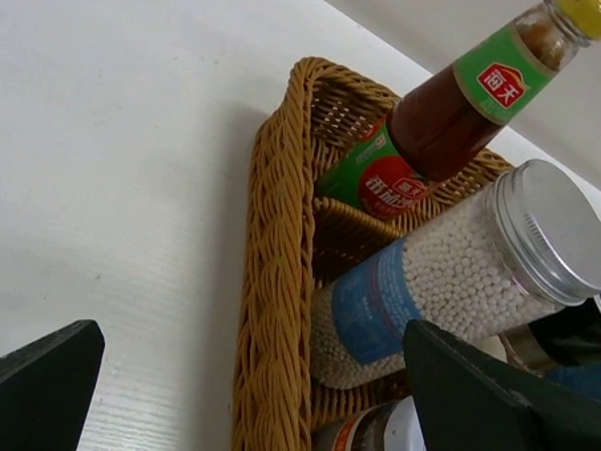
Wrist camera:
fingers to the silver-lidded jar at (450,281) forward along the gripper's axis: 1.9 inches
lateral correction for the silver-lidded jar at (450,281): right
